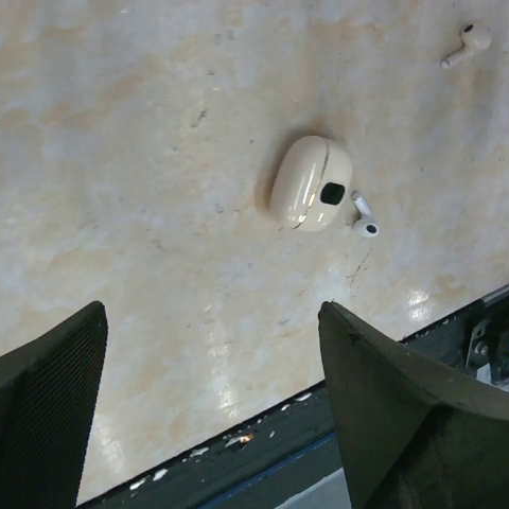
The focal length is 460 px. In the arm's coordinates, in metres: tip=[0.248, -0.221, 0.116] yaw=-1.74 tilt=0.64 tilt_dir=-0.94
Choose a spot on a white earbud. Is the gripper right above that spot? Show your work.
White earbud: pixel (475, 34)
Spot straight below the gripper: (120, 217)
Gap right in the picture ≈ 0.228 m
Gap up in the picture ≈ 0.087 m
Picture right, in the arm's axes = (cos(yaw), sin(yaw)) = (cos(-1.74), sin(-1.74)) = (-0.168, -0.986)
Picture up, in the arm's axes = (-sin(yaw), cos(yaw)) = (0.986, -0.168)
Move = gap right * picture right + gap up * picture up = 0.228 * (-0.168, -0.986) + 0.087 * (0.986, -0.168) = (0.047, -0.239) m
New position = tip + move = (0.248, -0.221) + (0.047, -0.239) = (0.295, -0.460) m
Length of the move = sqrt(0.047^2 + (-0.239)^2) = 0.244 m
Lined up (within 0.02 m)? 0.244 >= 0.02, so no
